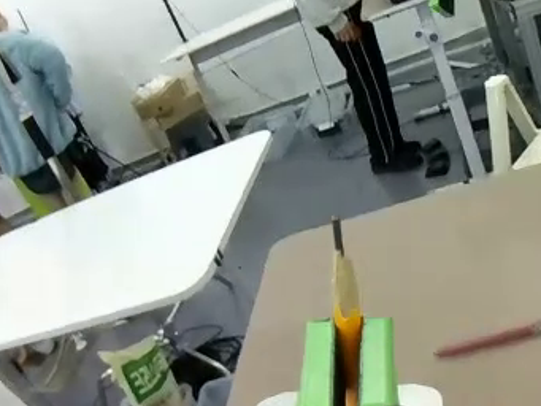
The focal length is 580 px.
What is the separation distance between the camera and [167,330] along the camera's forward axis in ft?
7.296

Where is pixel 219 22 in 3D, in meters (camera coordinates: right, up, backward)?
(-0.401, 1.340, -4.167)

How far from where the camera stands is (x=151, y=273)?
976 mm

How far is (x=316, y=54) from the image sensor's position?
156.88 inches

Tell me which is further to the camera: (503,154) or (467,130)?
(467,130)

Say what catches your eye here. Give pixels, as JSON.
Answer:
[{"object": "pencil", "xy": [345, 292]}]

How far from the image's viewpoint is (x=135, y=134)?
4787mm

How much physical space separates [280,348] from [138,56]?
4133 millimetres

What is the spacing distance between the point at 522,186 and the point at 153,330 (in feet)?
6.821

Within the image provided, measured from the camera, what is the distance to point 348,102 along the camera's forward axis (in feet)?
12.849

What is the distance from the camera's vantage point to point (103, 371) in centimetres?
259.8

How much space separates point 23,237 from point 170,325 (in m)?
0.865

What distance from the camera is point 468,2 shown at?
144.73 inches

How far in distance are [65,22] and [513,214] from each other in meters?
4.456

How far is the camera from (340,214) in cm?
279.7

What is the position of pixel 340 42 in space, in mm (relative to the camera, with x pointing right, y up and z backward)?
(297, 708, -2450)

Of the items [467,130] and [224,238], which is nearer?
[224,238]

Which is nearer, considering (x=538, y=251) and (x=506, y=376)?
(x=506, y=376)
